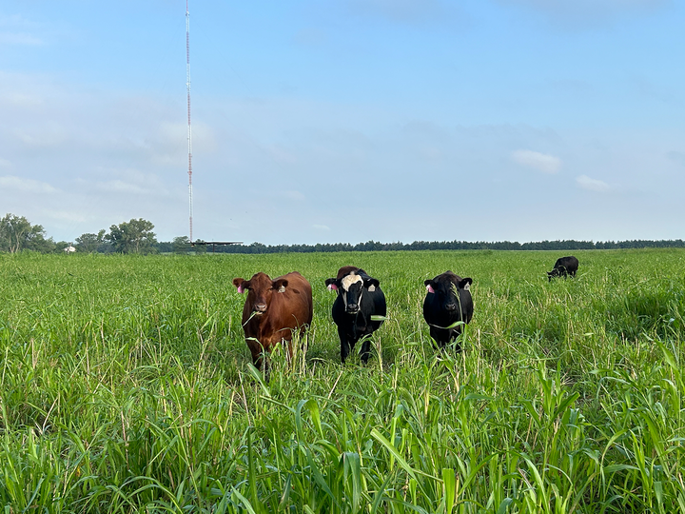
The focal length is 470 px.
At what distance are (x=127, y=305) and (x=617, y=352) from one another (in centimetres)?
830

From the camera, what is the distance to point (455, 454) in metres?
2.39

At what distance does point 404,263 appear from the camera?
91.1ft

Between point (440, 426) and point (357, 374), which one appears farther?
point (357, 374)

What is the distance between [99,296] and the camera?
10.8 meters

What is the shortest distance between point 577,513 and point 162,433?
245 cm

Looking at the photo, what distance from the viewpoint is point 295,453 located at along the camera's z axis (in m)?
2.74

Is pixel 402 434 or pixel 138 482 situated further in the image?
pixel 138 482

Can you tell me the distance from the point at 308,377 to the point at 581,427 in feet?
8.32

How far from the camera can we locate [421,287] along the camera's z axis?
12.9 metres

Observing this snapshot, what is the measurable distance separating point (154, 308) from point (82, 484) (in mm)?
5807

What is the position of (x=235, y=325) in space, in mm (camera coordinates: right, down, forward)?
(-1879, 1194, 8250)

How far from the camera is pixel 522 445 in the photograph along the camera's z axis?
3.29m

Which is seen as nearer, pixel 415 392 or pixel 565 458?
pixel 565 458

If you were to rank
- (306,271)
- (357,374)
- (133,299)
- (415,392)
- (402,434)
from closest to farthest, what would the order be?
(402,434), (415,392), (357,374), (133,299), (306,271)

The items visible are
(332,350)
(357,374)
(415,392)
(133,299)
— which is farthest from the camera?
(133,299)

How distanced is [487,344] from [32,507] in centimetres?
562

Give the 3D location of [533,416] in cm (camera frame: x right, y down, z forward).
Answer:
(122, 102, 300)

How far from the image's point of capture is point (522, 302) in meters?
10.3

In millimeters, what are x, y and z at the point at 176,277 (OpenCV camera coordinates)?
(-6271, 773, 17750)

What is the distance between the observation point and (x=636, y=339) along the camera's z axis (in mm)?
6301

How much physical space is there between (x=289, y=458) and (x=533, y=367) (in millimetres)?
2178

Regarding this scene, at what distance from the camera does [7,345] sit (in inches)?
239
